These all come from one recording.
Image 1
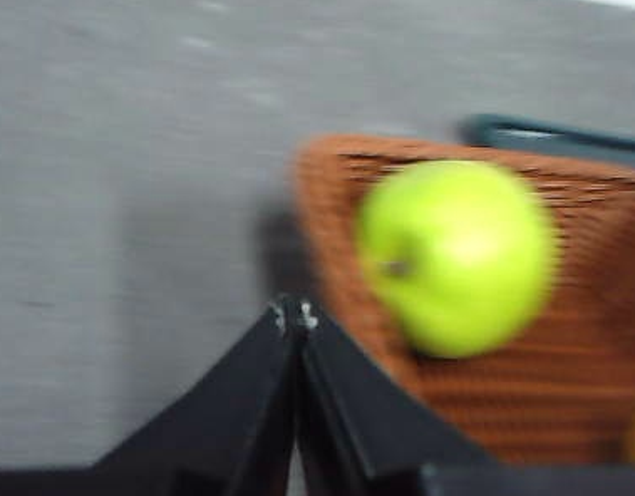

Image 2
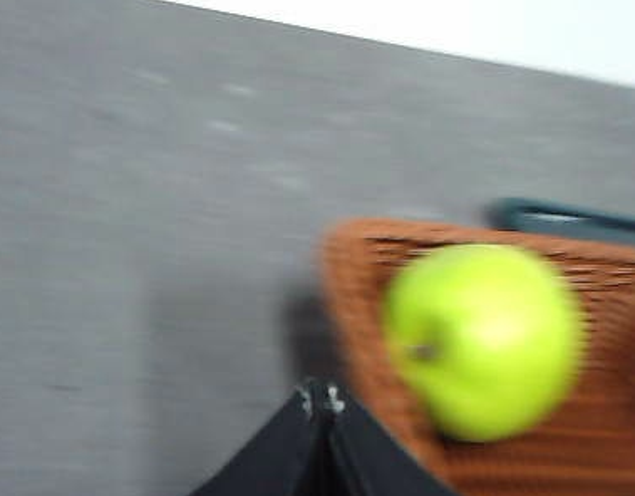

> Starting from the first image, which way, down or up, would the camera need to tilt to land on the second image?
Up
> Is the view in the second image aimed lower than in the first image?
No
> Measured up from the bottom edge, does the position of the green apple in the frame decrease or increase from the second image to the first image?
Increase
